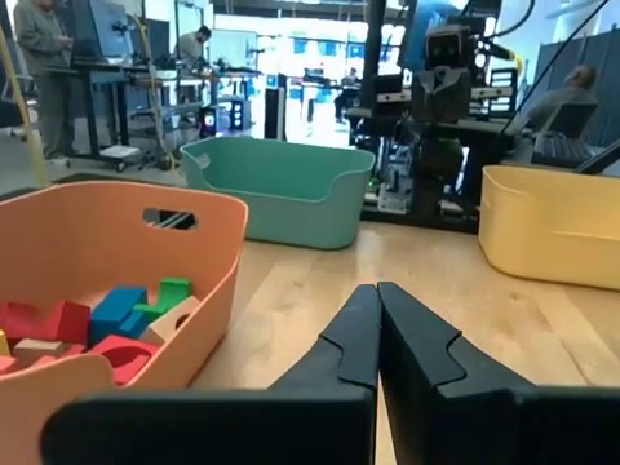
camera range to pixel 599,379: 0.36 m
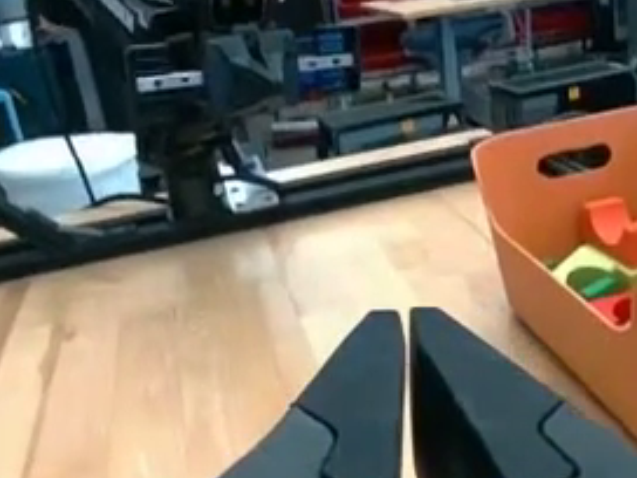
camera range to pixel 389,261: 0.67 m
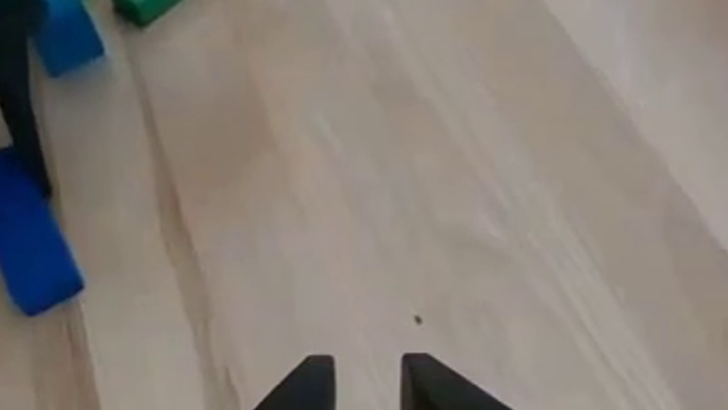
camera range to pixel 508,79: 0.31 m
